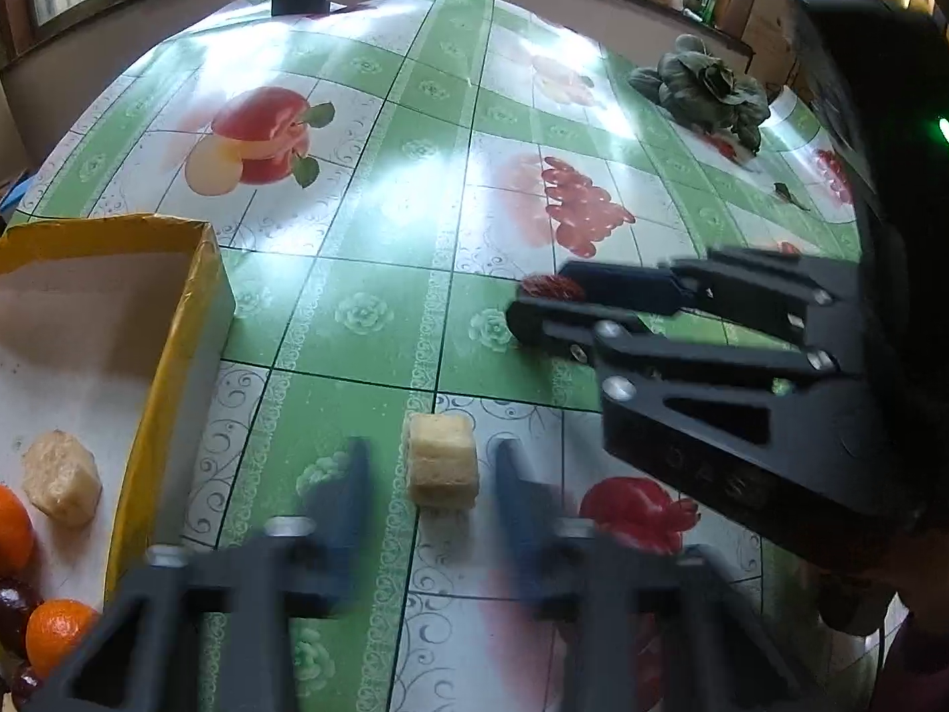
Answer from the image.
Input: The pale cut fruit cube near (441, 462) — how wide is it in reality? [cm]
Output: 1.9 cm
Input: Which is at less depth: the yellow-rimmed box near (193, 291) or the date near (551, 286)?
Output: The yellow-rimmed box
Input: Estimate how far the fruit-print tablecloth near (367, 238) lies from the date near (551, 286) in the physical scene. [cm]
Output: 8.5 cm
